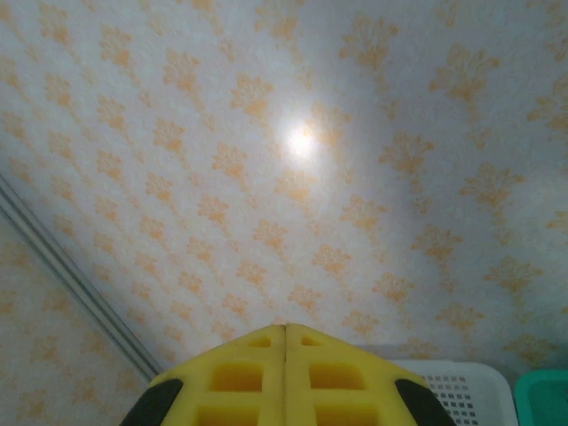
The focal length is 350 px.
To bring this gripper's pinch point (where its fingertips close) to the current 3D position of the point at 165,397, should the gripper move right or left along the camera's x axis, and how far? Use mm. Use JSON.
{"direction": "left", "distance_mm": 21}

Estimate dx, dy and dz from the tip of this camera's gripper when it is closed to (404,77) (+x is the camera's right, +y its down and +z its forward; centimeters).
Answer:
(11.4, -16.6, 24.6)

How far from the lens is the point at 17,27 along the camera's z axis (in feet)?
1.537

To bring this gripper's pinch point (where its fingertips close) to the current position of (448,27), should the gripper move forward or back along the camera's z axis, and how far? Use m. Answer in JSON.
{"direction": "forward", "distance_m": 0.212}

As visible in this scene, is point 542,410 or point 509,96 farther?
point 542,410

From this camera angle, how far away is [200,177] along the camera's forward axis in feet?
1.629

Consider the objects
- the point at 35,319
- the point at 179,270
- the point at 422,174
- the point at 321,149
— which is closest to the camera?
the point at 422,174

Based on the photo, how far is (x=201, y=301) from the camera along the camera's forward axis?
0.653m

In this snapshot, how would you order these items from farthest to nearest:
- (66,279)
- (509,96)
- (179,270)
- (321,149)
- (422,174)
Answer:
(66,279)
(179,270)
(321,149)
(422,174)
(509,96)

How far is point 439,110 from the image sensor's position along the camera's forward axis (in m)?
0.344

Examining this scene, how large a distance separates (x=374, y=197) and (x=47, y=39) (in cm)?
47.9

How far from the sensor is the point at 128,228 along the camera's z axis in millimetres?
614

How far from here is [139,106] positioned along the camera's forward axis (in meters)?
0.467

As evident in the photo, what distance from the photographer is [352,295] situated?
0.513 meters

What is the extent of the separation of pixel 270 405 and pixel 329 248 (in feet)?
1.410

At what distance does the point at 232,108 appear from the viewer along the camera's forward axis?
0.422 metres

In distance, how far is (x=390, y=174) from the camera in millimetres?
397

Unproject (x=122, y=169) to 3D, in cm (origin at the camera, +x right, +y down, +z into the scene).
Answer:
(-26.0, -6.5, 54.2)

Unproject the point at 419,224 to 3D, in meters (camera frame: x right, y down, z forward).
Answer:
(0.158, 0.017, 0.416)

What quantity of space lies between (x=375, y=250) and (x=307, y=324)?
20.2 cm

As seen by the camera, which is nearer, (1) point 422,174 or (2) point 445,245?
(1) point 422,174

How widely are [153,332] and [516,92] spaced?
787 millimetres

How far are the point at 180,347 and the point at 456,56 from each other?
2.459ft

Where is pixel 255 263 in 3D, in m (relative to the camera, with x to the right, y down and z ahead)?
(-0.051, 0.084, 0.549)

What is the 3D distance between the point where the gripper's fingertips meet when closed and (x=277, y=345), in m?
0.017

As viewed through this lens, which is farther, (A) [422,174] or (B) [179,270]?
(B) [179,270]

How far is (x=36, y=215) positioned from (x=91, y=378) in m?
0.365
